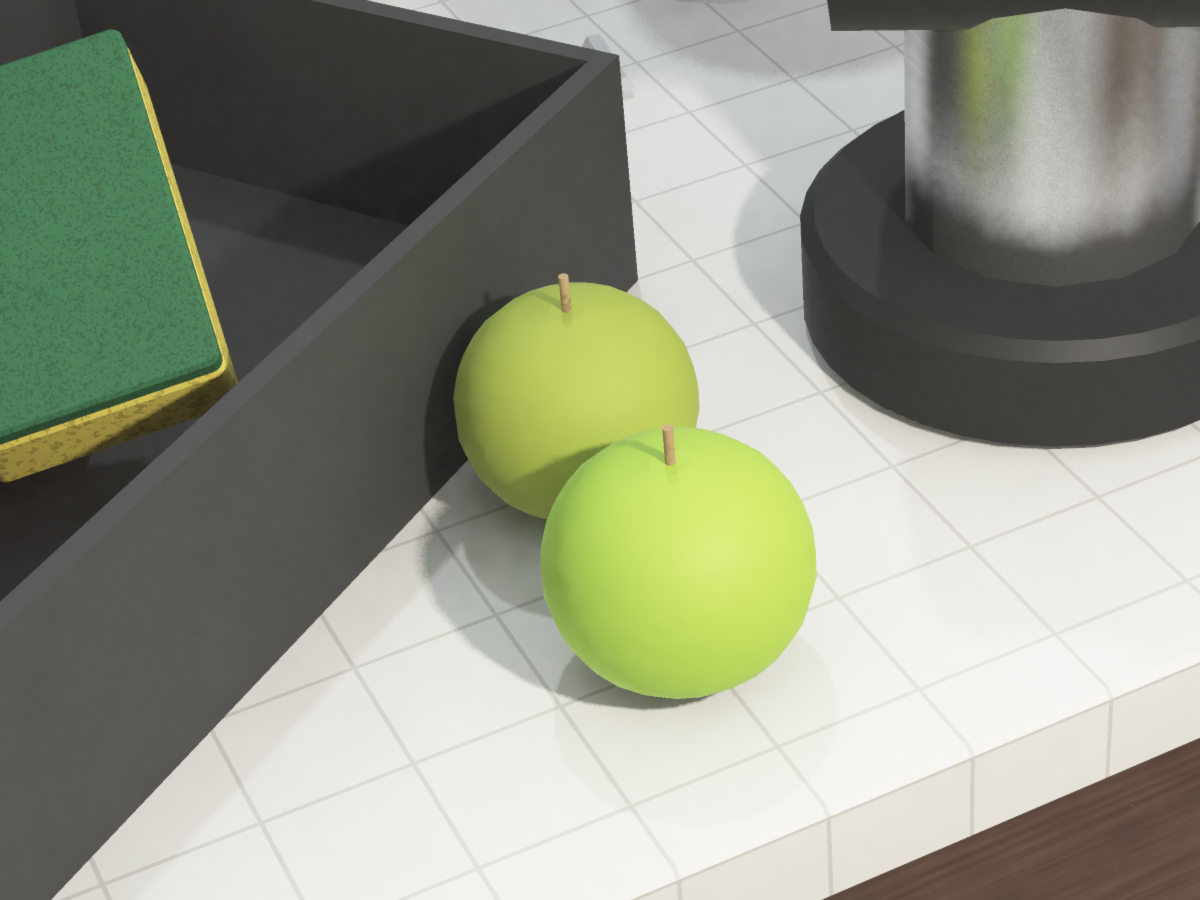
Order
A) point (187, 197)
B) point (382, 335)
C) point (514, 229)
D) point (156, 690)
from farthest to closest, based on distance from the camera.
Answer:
1. point (187, 197)
2. point (514, 229)
3. point (382, 335)
4. point (156, 690)

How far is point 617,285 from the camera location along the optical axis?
29.69 inches

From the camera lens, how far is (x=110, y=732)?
59.1 centimetres

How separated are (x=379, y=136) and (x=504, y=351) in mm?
151

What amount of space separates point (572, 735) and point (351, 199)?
24.3 cm

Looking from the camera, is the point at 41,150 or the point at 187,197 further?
the point at 187,197

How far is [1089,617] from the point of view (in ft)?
2.082

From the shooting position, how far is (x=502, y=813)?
0.598 m

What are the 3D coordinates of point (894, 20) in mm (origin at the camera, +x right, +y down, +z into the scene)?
(73, -106, 647)

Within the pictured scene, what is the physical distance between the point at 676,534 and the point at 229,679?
4.73 inches

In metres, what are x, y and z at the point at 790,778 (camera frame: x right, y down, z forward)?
(0.044, 0.075, 0.600)

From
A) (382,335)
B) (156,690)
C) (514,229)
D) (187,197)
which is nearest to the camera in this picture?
(156,690)

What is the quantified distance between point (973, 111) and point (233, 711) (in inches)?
9.40

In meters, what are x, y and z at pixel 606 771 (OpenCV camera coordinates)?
(0.002, 0.075, 0.606)

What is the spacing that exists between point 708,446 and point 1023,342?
0.354 ft

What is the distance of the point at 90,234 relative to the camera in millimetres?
641

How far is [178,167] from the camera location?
0.830 m

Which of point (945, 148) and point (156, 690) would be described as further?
point (945, 148)

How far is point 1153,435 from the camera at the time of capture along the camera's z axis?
0.684m

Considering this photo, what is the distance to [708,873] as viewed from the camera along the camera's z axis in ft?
1.916

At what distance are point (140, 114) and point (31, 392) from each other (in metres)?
0.078

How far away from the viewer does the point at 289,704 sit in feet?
2.076

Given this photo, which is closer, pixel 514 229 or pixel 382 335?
pixel 382 335
